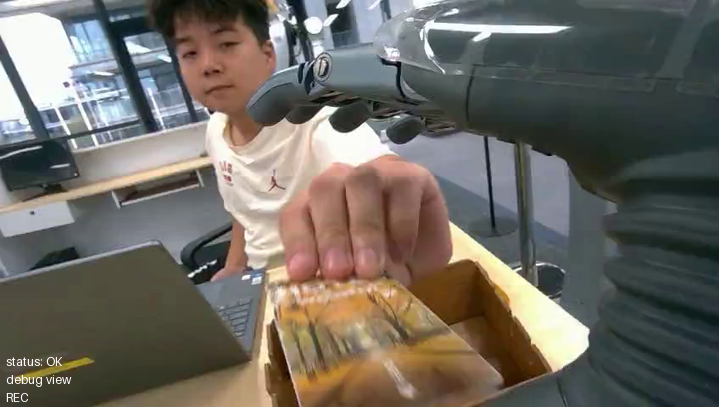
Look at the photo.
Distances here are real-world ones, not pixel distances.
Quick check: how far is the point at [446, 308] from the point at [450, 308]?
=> 0.4cm
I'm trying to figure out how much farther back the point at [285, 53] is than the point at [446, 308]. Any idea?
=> 144.0cm
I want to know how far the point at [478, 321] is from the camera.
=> 34.5cm
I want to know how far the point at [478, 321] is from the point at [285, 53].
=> 172.4cm
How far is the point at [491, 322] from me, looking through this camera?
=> 33.6cm
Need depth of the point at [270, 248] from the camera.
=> 79.9cm
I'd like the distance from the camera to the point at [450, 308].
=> 34.2cm
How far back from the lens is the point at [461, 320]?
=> 35.0cm
